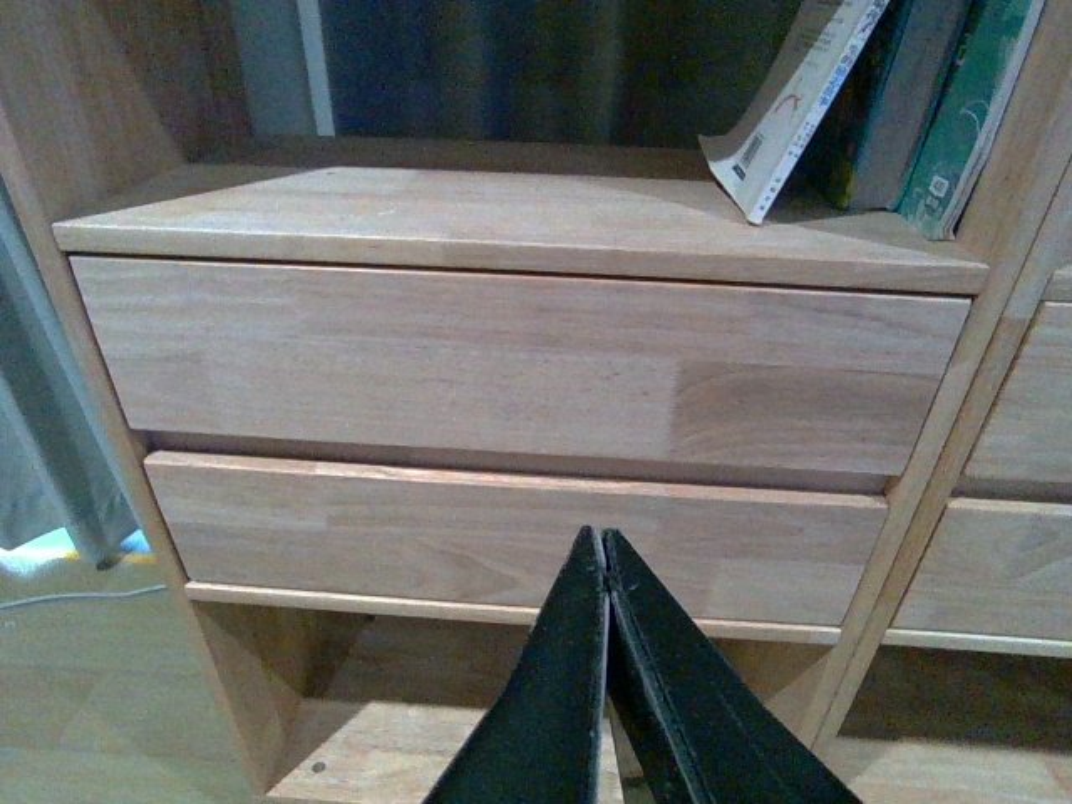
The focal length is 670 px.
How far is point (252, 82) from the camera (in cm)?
65.1
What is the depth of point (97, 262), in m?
0.413
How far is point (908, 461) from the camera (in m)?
0.448
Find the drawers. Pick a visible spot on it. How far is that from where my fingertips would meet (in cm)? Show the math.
Where the fingertips would meet: pixel (594, 552), depth ~ 10.2 cm
Drawers: pixel (505, 359), depth ~ 42.4 cm
Forward = object depth - fingertip depth = 42.4 - 10.2 = 32.2 cm
Right of the fingertips ~ -2.8 cm
Down from the fingertips ~ -5.4 cm
Total distance = sqrt(forward**2 + right**2 + down**2) = sqrt(32.2**2 + (-2.8)**2 + (-5.4)**2) = 32.8 cm
